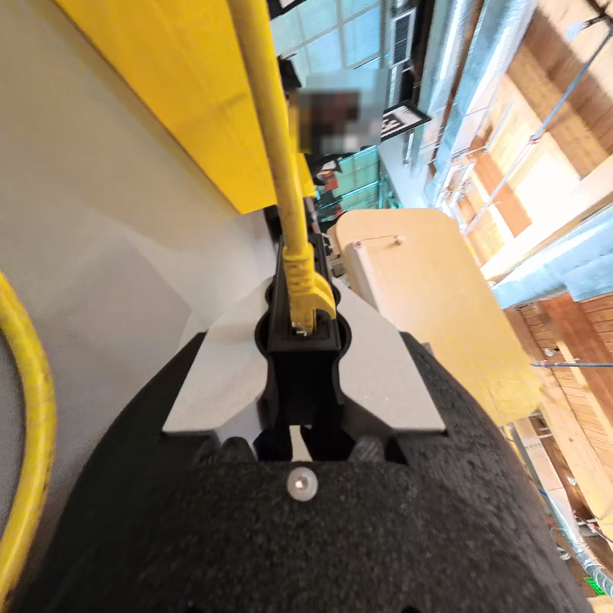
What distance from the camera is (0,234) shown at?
8.6 centimetres

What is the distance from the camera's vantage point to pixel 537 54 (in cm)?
275.9

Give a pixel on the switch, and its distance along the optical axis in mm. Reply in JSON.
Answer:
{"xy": [303, 371], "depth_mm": 87}

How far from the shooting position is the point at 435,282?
0.387 m

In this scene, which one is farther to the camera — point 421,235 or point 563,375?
point 563,375

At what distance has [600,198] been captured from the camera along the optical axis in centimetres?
207.4

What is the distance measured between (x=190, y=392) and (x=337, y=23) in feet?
21.085

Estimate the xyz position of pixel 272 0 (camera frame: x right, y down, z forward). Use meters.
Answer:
(-0.161, -1.453, 1.221)

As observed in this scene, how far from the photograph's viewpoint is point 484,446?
6.0cm

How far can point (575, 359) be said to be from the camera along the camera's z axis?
3199mm

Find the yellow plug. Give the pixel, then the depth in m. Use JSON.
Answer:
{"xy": [300, 288], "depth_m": 0.076}

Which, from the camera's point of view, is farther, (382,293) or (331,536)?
(382,293)

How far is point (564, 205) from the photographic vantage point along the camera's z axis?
240.3 centimetres

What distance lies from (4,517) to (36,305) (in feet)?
0.202

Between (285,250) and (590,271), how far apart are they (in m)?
2.979

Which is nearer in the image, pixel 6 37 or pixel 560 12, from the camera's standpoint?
pixel 6 37

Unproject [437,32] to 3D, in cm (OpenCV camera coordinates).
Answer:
(156.8, -328.4, 307.8)

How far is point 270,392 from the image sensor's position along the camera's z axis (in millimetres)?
73

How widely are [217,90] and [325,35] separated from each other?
6178 millimetres
